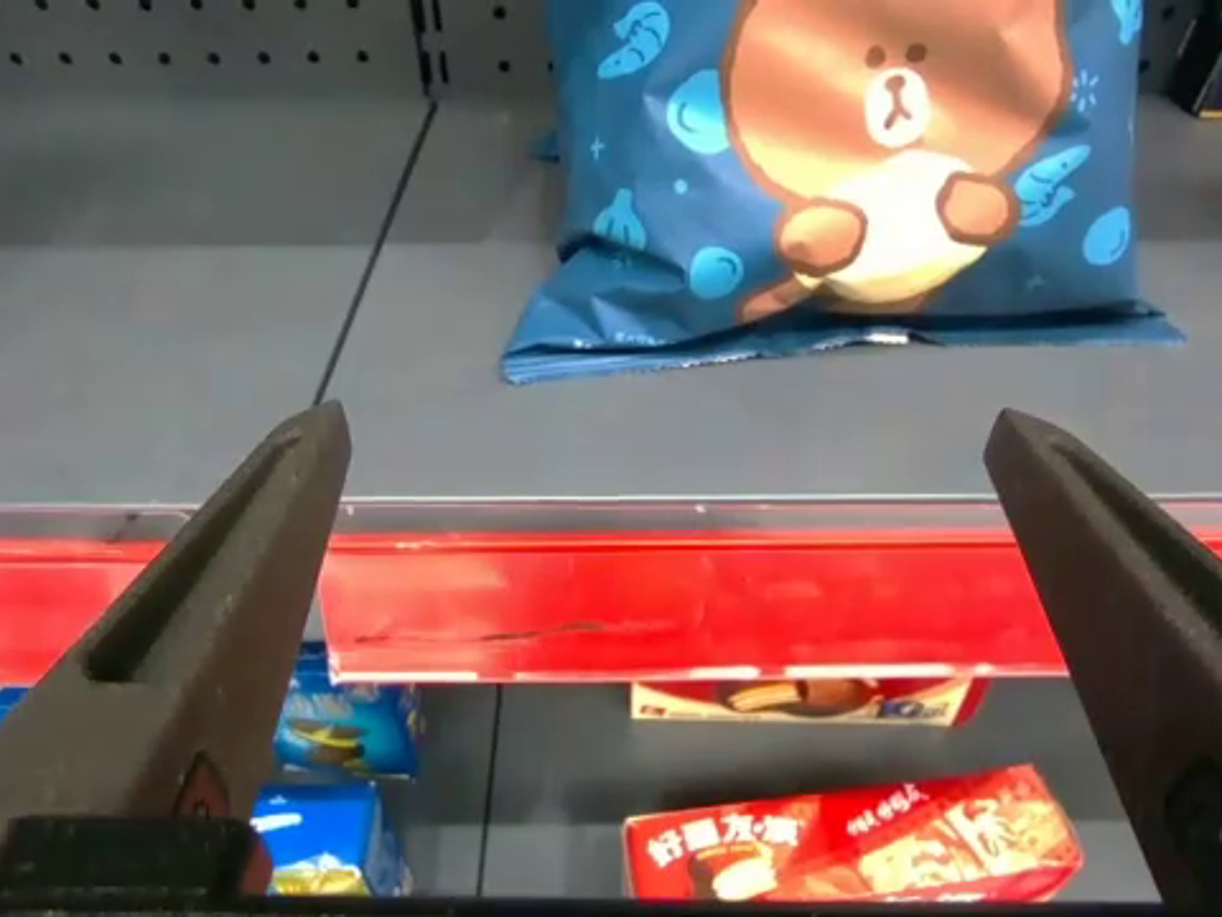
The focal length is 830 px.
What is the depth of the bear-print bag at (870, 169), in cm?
22.9
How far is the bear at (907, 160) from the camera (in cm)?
22.1
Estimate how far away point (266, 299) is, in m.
0.28
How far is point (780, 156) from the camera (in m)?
0.22
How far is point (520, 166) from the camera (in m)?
0.36
